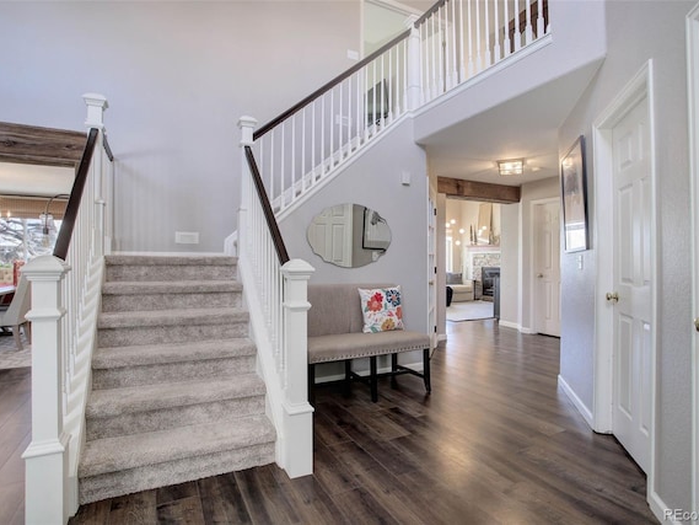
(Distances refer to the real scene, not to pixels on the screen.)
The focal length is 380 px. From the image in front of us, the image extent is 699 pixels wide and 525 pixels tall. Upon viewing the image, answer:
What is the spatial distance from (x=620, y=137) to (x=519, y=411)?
197 cm

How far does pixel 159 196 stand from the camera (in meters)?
4.02

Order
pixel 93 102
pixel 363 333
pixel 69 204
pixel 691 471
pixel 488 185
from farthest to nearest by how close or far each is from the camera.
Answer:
1. pixel 488 185
2. pixel 363 333
3. pixel 93 102
4. pixel 69 204
5. pixel 691 471

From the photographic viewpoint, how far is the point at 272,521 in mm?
1607

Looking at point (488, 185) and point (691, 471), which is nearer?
point (691, 471)

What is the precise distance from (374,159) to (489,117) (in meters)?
1.11

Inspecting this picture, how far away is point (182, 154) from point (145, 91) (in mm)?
702

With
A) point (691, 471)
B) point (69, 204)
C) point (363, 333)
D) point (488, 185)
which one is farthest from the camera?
point (488, 185)

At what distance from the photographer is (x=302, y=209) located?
349cm

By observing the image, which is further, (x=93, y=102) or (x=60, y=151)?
(x=60, y=151)

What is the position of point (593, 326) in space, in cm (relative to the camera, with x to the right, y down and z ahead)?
(166, 43, 258)

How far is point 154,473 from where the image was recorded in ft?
6.05

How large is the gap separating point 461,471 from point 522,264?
4.71 meters

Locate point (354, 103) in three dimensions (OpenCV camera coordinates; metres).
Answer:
(0.06, -1.90, 4.57)

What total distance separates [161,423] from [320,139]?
3476mm

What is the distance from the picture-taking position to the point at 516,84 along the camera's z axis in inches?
110

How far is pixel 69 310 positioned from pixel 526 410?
9.82ft

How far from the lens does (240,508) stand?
5.57 feet

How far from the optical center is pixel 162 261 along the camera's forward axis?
2938 mm

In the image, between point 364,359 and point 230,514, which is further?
point 364,359

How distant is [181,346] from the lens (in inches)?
95.1

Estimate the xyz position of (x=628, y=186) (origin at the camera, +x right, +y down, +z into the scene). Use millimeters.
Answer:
(1622, -443, 2214)

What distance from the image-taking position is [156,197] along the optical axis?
4007 mm
